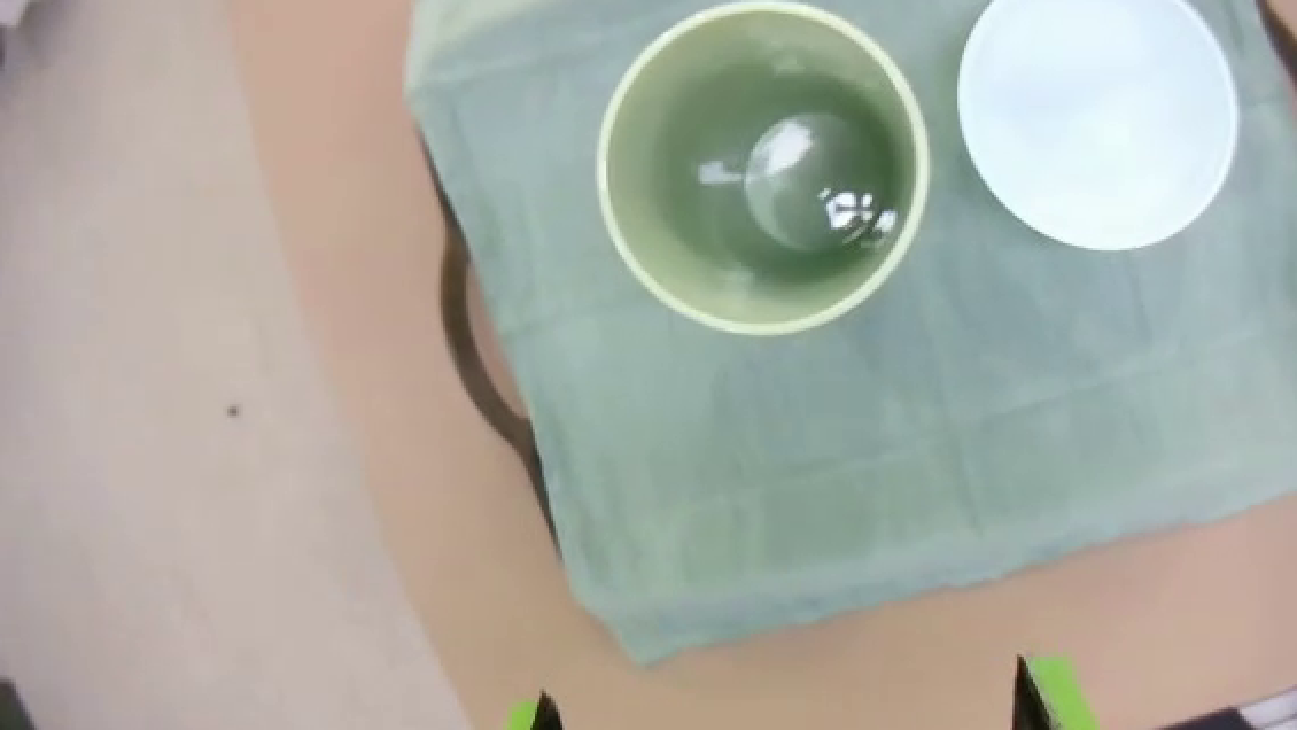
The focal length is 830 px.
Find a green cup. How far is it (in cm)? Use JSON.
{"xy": [765, 157], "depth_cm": 36.2}
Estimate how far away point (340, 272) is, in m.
0.42
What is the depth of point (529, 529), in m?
0.44
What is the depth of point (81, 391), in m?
1.56
